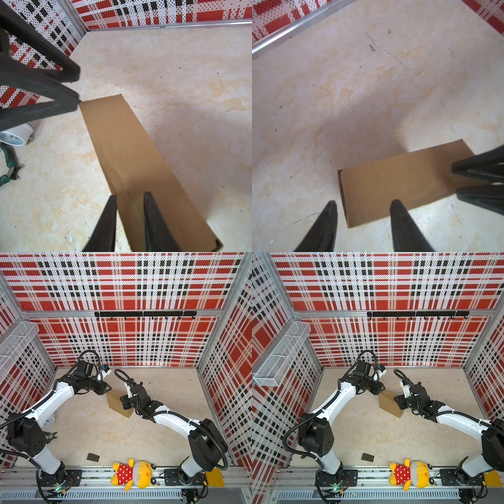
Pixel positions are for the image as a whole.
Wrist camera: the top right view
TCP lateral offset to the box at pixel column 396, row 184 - Right: 3.2 centimeters
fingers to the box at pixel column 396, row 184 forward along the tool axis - 4.0 centimeters
